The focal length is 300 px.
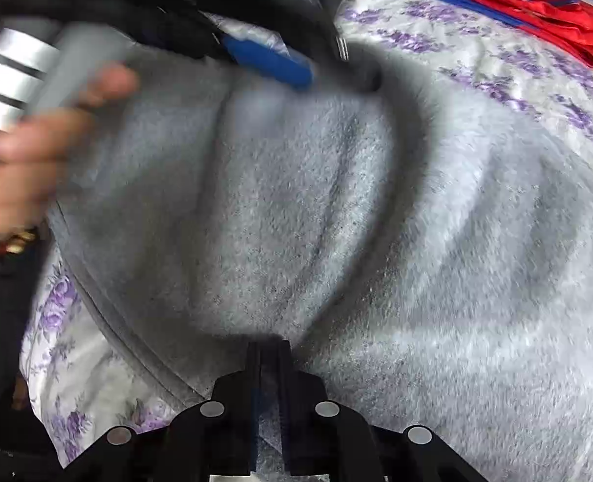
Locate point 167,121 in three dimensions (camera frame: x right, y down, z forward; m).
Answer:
(-0.079, -0.078, 0.169)

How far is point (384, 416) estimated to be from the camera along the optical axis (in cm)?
8.4

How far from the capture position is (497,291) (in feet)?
0.287

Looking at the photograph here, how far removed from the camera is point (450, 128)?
10.3 cm

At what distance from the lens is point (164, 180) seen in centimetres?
15.1

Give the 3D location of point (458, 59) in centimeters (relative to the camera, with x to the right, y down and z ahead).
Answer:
(12.9, -14.5, 17.9)

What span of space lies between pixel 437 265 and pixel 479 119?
7.3cm

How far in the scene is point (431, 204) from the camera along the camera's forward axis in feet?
0.324

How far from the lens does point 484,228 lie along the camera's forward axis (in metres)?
0.097

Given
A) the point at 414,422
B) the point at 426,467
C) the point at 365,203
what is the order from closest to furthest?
1. the point at 426,467
2. the point at 414,422
3. the point at 365,203

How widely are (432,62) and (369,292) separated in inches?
7.67

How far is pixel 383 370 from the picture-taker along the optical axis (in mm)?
88

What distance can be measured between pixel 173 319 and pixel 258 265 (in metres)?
0.045

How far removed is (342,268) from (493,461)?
0.095 meters

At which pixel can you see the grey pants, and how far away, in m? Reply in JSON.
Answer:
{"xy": [365, 217], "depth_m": 0.110}

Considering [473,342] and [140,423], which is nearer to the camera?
[473,342]

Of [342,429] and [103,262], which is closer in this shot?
[342,429]

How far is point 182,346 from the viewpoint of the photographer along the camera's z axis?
0.113 metres
